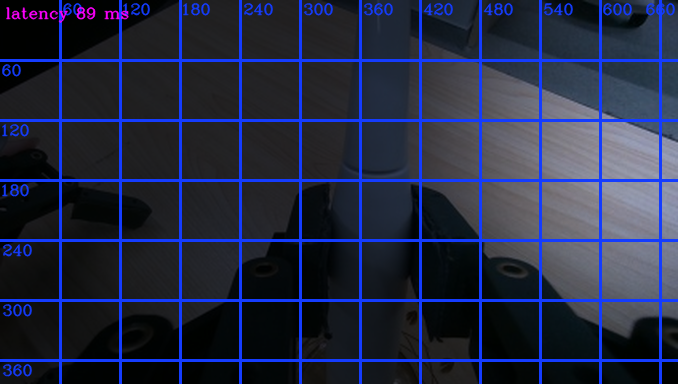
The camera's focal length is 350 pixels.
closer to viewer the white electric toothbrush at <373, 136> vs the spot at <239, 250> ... white electric toothbrush at <373, 136>
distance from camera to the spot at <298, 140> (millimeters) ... 276
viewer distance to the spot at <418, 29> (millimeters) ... 1346
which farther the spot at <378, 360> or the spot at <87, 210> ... spot at <87, 210>
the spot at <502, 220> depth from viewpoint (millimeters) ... 233
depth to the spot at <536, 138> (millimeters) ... 273
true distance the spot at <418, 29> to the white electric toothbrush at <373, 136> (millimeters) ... 1441
